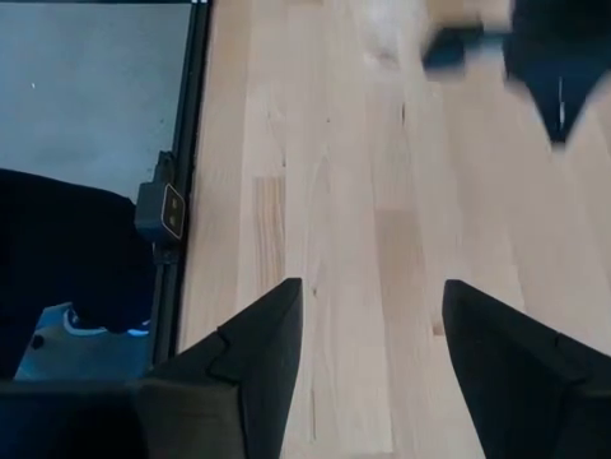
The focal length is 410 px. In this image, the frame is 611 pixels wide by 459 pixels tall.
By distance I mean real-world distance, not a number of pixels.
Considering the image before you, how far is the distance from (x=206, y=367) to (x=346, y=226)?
1.208ft

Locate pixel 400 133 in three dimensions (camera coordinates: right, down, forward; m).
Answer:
(0.109, -0.110, 0.467)

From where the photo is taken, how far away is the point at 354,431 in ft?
1.166

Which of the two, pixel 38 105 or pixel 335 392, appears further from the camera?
pixel 38 105

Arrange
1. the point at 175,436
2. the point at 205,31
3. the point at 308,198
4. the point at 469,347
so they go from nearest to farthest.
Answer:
the point at 175,436, the point at 469,347, the point at 308,198, the point at 205,31

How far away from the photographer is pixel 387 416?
359mm

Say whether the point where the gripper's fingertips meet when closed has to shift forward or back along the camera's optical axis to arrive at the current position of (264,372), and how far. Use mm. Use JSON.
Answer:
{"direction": "back", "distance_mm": 37}

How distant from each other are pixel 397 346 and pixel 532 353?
332 mm

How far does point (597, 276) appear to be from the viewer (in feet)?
1.302

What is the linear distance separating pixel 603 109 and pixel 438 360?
0.372 m

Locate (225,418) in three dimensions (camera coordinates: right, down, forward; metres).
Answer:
(-0.010, 0.025, 0.055)

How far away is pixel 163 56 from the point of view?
1.627 meters

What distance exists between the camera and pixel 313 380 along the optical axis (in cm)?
37.3

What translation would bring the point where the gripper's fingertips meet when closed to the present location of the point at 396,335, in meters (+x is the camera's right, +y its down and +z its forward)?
(0.066, 0.082, 0.276)

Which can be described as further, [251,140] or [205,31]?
[205,31]

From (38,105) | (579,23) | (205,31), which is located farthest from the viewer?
(38,105)

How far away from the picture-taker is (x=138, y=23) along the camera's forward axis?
1.695m

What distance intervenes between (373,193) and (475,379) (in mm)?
364

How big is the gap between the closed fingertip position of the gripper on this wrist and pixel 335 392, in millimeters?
289

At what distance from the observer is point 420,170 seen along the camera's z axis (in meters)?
0.448

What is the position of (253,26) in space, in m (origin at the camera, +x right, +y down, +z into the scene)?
(-0.065, -0.260, 0.534)

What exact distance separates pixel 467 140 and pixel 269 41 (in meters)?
0.275

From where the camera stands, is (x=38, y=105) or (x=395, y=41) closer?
(x=395, y=41)

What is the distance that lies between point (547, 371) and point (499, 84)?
51.6 centimetres

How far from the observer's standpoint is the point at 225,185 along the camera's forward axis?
1.476 feet

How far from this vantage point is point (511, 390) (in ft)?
0.231

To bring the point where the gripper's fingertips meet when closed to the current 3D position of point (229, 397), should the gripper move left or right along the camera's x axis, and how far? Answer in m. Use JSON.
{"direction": "left", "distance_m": 0.030}
